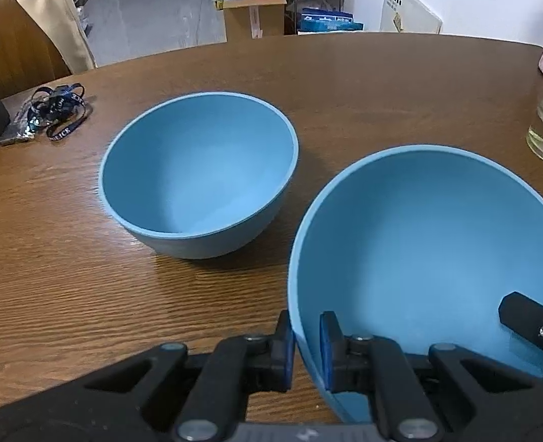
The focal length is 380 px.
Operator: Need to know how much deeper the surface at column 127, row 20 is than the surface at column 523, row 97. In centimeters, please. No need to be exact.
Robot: It's 217 cm farther away.
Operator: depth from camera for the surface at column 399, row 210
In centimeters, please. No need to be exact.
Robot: 20 cm, roughly.
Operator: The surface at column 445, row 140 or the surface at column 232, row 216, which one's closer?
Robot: The surface at column 232, row 216.
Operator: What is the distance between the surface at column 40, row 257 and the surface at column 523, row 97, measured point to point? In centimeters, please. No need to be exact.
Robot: My estimate is 62 cm.
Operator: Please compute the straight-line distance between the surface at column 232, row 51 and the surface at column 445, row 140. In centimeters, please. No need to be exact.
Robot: Roughly 32 cm.
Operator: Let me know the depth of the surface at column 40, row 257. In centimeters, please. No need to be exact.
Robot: The camera is 31 cm from the surface at column 40, row 257.
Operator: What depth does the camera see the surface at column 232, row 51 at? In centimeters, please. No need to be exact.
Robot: Looks like 50 cm.
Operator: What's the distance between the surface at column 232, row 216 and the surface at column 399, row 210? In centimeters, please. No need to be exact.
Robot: Best guess: 16 cm.
